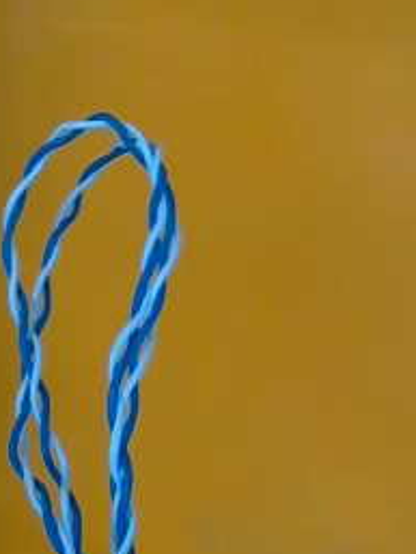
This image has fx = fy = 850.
Camera distance of pixel (117, 5), in millimeters? Digits only.
Answer:
203
Depth reading at pixel (244, 391), in millimeters? Digits only.
Answer:
219
Can you tell how far pixel (123, 320) is from the camera, in millimeters? Digits only.
Answer:
218
Guess how far pixel (348, 162) is from the lens. In millimeters, please. Digits only.
Answer:
207
From the viewpoint of this shot, is pixel (382, 477) under 400 millimeters away? Answer yes or no.
Answer:
yes
Distance of pixel (236, 393) from the lens, in millimeters? Digits only.
Answer:
219
depth from camera for pixel (218, 333)
In millimeters, please. Digits only.
Answer:
216
